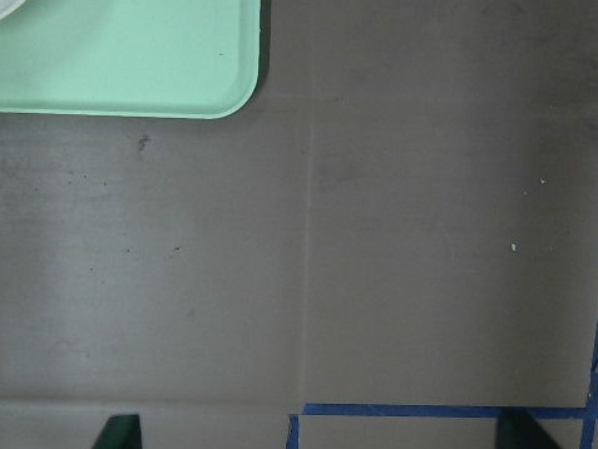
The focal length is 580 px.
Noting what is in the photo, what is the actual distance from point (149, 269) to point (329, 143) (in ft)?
0.534

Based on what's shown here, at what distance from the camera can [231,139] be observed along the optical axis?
16.48 inches

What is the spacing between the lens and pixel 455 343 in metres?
0.456

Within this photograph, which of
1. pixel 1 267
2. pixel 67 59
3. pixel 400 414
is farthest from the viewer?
pixel 400 414

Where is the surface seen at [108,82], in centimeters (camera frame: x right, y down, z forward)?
(-13.5, -10.1, 40.6)

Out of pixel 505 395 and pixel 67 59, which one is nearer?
pixel 67 59

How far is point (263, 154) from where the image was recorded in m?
0.422

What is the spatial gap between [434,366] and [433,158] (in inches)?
6.36

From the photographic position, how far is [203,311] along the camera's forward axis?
1.453 ft

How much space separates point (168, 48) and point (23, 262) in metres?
0.193

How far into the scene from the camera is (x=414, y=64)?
41.4cm

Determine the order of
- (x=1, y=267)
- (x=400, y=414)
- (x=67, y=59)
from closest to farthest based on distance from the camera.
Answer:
(x=67, y=59), (x=1, y=267), (x=400, y=414)

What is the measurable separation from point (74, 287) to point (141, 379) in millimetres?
88

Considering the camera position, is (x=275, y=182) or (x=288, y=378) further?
(x=288, y=378)

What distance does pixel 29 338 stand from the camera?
0.441 meters

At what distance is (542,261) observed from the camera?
17.59 inches

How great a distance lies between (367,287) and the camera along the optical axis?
44.5 centimetres

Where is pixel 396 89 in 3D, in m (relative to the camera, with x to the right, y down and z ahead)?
(0.069, -0.096, 0.417)

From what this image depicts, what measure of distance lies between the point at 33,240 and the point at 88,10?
6.73 inches

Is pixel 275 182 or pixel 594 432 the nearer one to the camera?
pixel 275 182

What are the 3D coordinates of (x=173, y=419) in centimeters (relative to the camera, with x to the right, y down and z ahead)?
(-9.9, 15.4, 45.9)

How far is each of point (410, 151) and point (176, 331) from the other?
0.729 ft

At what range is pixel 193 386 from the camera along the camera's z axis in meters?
0.454
